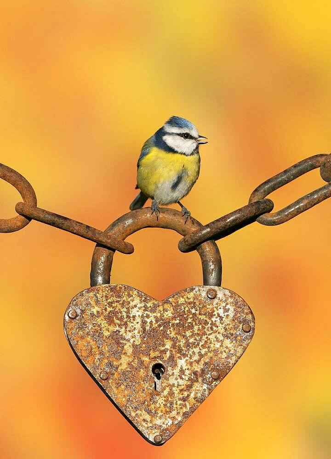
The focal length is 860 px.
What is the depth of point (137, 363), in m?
0.69
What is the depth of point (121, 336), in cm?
68.5
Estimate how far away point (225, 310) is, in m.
0.70
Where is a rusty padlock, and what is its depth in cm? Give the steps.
Position in the image: (158, 334)
Edges: (147, 208), (163, 443)
Span in the image = √((163 − 147)² + (443 − 208)²) = 236 px
True span ≈ 19.0 cm
Depth = focal length × true span / span in the image = 860 × 19.0 / 236 = 69.2 cm
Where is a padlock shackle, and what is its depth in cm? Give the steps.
Position in the image: (152, 222)
Edges: (97, 244), (216, 245)
Span in the image = √((216 − 97)² + (245 − 244)²) = 119 px
True span ≈ 9.7 cm
Depth = focal length × true span / span in the image = 860 × 9.7 / 119 = 70.1 cm
